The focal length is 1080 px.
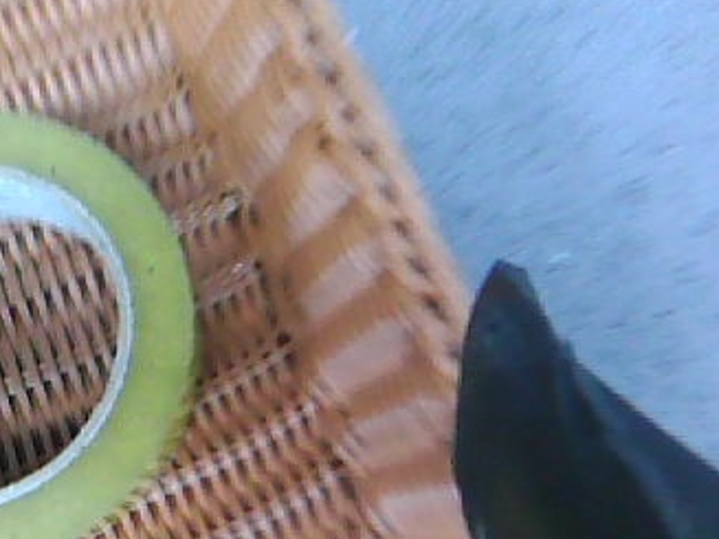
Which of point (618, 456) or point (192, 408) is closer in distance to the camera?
point (618, 456)

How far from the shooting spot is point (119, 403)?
259mm

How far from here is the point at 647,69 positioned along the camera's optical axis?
351 mm

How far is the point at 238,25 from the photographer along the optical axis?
0.943 feet

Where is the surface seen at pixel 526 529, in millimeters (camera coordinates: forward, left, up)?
(102, -15, -23)

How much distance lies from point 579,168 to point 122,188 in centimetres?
14.8

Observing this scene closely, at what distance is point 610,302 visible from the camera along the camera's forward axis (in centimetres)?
33.6

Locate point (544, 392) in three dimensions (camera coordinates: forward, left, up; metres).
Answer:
(0.098, -0.016, -0.010)

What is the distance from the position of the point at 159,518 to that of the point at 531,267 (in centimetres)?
13.2

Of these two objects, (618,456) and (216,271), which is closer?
(618,456)

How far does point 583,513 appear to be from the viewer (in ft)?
0.302

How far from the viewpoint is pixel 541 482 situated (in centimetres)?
9.8

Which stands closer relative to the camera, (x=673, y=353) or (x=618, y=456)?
(x=618, y=456)

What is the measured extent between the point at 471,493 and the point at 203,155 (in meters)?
0.221

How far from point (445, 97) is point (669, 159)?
70mm

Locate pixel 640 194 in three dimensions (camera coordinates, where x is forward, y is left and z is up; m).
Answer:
(0.343, -0.085, 0.024)

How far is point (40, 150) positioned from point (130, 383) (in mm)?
64

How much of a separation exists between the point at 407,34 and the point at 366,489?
0.144 m

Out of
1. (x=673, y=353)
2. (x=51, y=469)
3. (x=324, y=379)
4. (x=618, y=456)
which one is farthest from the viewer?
(x=673, y=353)

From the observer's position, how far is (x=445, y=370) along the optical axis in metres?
0.259

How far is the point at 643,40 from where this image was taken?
13.87 inches

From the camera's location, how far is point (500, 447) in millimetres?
106

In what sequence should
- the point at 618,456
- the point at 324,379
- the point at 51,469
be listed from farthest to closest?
the point at 324,379, the point at 51,469, the point at 618,456
